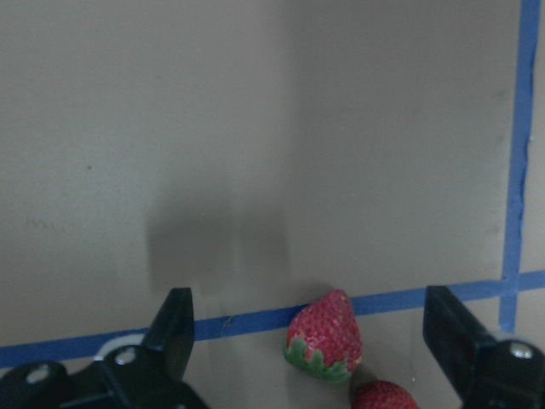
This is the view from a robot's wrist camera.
Give the depth of the surface at <140, 169> relative to the camera.
A. 7.5 cm B. 15.5 cm
B. 15.5 cm
Distance of the surface at <80, 23> from the lens?
A. 28.2 cm B. 7.1 cm C. 14.2 cm
C. 14.2 cm
Tell me if the surface at <136, 203> is nearer to the camera than 9.5 cm.
A. No B. Yes
A. No
What is the distance between the camera and the surface at <532, 23>?
A. 17.0 cm B. 8.4 cm
A. 17.0 cm
please estimate depth for the surface at <297, 281>
A. 9.7 cm B. 17.6 cm
B. 17.6 cm
